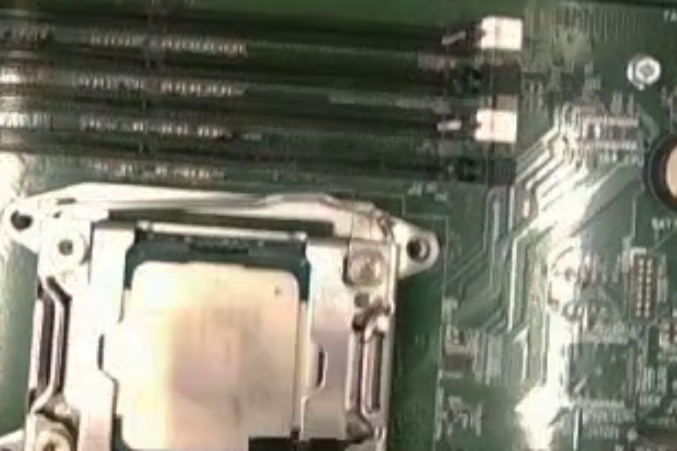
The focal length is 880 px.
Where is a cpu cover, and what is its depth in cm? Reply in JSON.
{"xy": [372, 311], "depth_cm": 20.1}
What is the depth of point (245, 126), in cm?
20.7
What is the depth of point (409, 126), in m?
0.206
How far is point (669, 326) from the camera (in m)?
0.207
